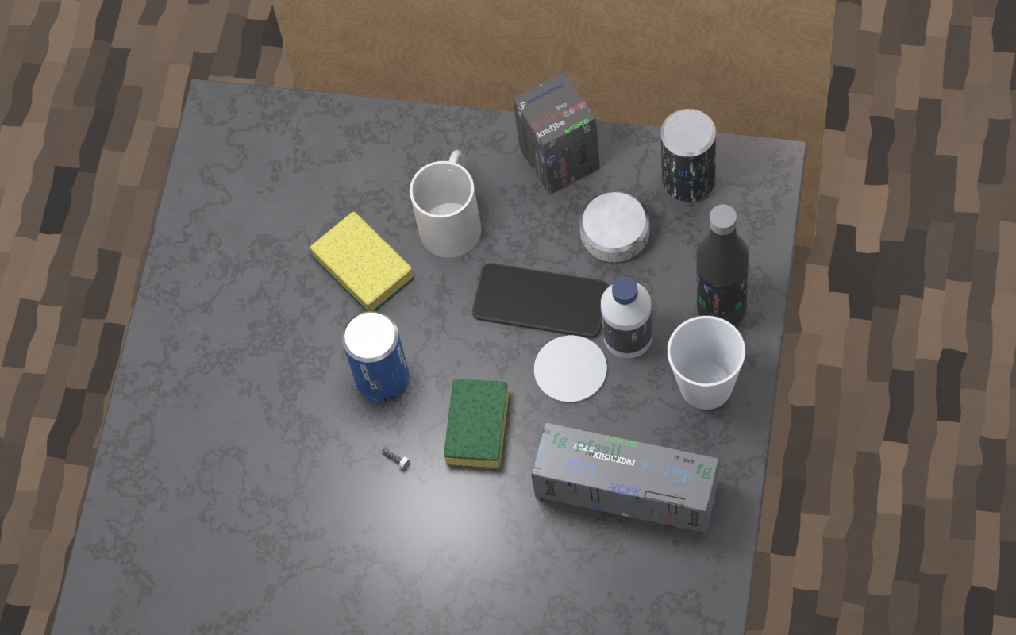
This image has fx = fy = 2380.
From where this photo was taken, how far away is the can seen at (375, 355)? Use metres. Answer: Around 2.75 m
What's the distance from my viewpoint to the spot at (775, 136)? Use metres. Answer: Around 3.60 m
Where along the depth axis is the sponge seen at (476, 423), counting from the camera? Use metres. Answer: Around 2.81 m
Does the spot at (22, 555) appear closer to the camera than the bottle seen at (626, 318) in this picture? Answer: No
